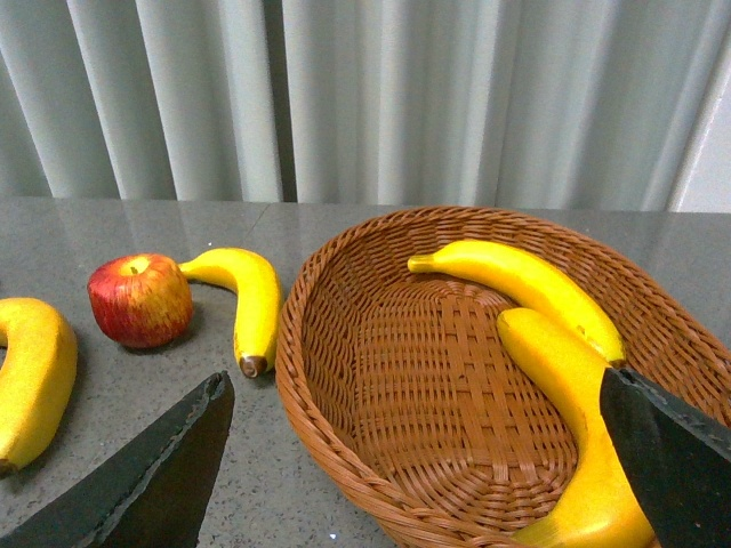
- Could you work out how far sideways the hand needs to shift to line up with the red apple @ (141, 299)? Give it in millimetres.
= left: 172
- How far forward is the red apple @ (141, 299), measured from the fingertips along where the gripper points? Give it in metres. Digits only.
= 0.200
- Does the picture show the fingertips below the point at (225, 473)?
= No.
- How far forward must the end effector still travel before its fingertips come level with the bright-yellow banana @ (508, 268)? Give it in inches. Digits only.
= 10.4
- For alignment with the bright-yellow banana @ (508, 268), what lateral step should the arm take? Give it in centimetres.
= right: 11.2
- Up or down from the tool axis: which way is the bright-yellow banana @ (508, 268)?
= down
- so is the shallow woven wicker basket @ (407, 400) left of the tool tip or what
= No.
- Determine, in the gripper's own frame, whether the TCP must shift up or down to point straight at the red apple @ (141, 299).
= down
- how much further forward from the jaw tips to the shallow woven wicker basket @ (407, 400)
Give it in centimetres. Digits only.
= 14.3
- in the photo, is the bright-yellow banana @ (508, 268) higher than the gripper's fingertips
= Yes.
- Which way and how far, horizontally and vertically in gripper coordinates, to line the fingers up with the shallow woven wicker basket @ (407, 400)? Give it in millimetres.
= right: 18; down: 148
